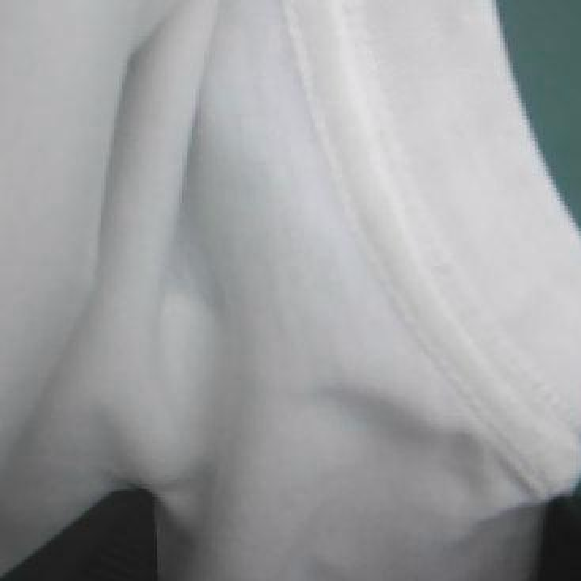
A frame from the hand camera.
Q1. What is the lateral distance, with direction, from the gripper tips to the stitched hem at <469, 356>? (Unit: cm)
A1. right: 1.7

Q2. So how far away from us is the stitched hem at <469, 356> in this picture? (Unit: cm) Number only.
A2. 11.2

